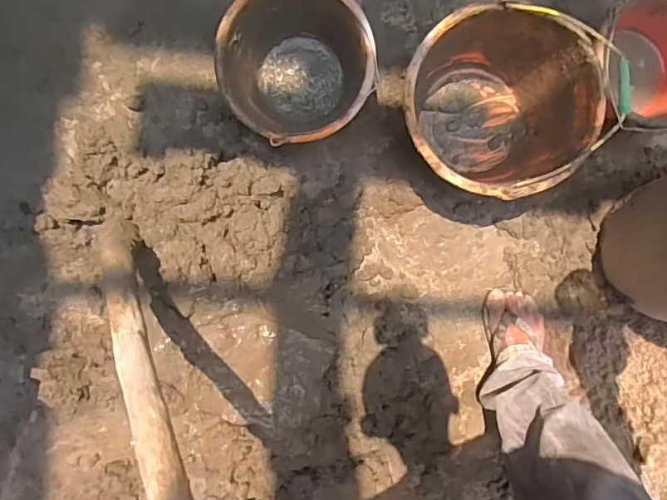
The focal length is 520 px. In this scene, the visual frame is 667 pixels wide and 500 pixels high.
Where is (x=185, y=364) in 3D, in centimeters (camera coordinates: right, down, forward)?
(-23.8, 18.4, 85.1)

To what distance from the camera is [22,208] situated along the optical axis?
92.4 cm

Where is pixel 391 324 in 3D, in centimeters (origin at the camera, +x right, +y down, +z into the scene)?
(10.7, 13.6, 94.5)

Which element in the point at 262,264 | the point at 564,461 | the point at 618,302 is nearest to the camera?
the point at 564,461

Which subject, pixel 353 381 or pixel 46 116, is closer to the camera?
pixel 353 381

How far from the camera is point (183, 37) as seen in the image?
37.30 inches

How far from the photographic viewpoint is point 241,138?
0.94 metres

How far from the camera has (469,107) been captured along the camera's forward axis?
0.93 metres

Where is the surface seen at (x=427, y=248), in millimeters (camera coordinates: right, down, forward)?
(177, -3, 964)

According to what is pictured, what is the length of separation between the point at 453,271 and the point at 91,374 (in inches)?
26.46

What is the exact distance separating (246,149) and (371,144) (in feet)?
0.75

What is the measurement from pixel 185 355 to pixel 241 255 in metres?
0.19

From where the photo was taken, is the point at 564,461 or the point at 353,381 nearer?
the point at 564,461

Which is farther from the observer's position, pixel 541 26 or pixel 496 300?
pixel 496 300

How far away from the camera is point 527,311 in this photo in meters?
0.94

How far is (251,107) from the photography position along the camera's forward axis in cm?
84.1

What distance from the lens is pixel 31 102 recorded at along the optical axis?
0.97m

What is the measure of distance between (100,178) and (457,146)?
0.64 meters

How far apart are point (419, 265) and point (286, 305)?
0.28 m

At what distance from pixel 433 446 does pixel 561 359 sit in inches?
11.47

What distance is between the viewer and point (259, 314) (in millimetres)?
855

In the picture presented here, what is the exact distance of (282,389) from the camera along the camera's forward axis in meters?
0.88

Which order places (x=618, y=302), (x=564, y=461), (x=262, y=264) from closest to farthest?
(x=564, y=461) < (x=262, y=264) < (x=618, y=302)
